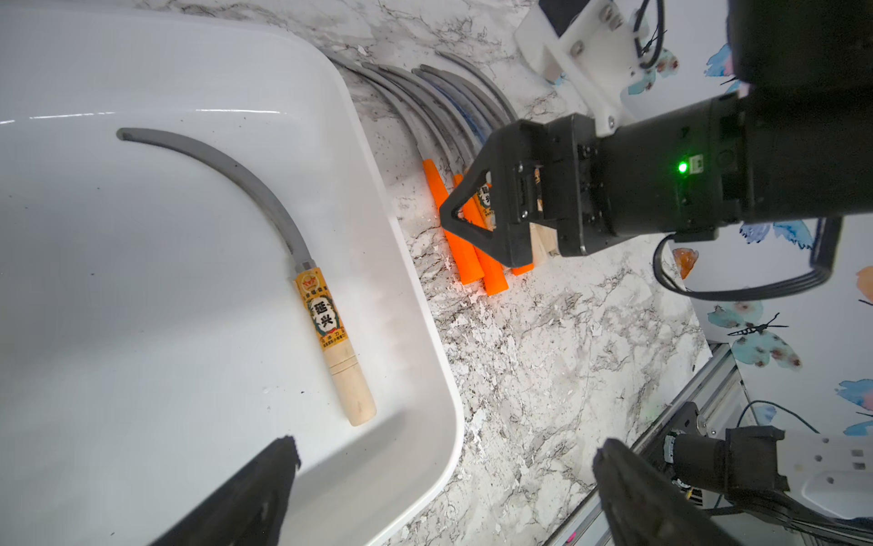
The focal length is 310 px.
### Work out how far left or right the orange-handled sickle at [495, 281] is from the claw.
0.067 m to the right, more or less.

### Determine if the end effector, advanced 0.1 m along its pointing direction, would still be short of the orange-handled sickle at [495, 281]. Answer yes or no.
Yes.

